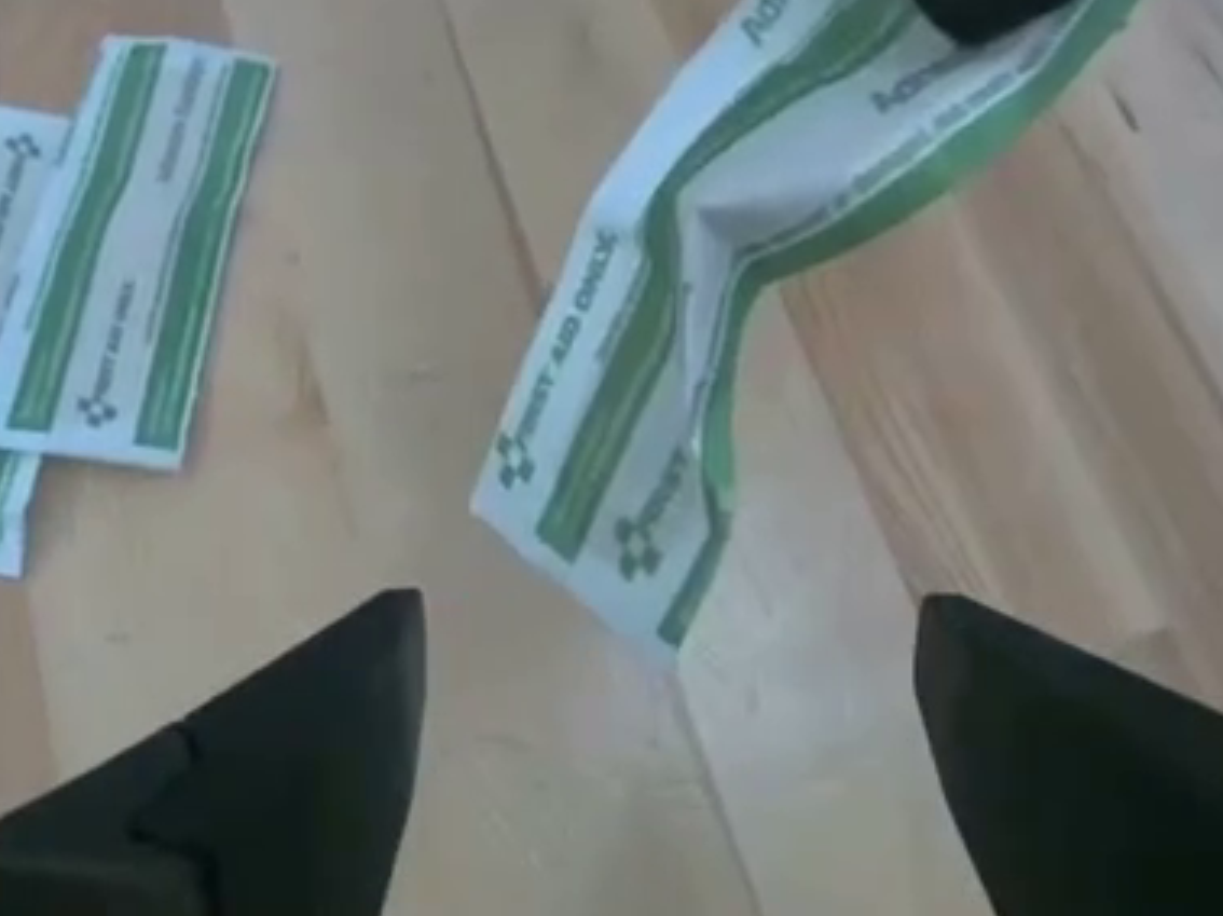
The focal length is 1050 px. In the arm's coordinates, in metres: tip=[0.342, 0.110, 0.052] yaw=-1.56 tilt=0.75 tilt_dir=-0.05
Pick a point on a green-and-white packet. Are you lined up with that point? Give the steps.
Green-and-white packet: at (826, 114)
Going straight down, the gripper lands at: (677, 631)
Error right in the picture ≈ 0.008 m
Error up in the picture ≈ 0.038 m
Picture right, in the arm's axes = (cos(yaw), sin(yaw)) = (cos(-1.56), sin(-1.56)) = (0.011, -1.000)
Picture up, in the arm's axes = (-sin(yaw), cos(yaw)) = (1.000, 0.011)
Move = error right · picture right + error up · picture up = 0.008 · (0.011, -1.000) + 0.038 · (1.000, 0.011) = (0.038, -0.008) m
Target = tip + move = (0.342, 0.110) + (0.038, -0.008) = (0.380, 0.102) m
Distance to move = √(0.038² + (-0.008)²) = 0.039 m
Lined up (within 0.02 m)? 0.039 ≥ 0.02, so no
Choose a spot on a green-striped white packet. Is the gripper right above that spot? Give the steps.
Green-striped white packet: at (108, 318)
Going straight down, the gripper lands at: (677, 631)
Error right in the picture ≈ -0.091 m
Error up in the picture ≈ 0.068 m
Picture right, in the arm's axes = (cos(yaw), sin(yaw)) = (cos(-1.56), sin(-1.56)) = (0.011, -1.000)
Picture up, in the arm's axes = (-sin(yaw), cos(yaw)) = (1.000, 0.011)
Move = error right · picture right + error up · picture up = -0.091 · (0.011, -1.000) + 0.068 · (1.000, 0.011) = (0.067, 0.092) m
Target = tip + move = (0.342, 0.110) + (0.067, 0.092) = (0.409, 0.202) m
Distance to move = √(0.067² + 0.092²) = 0.114 m
Lined up (within 0.02 m)? 0.114 ≥ 0.02, so no
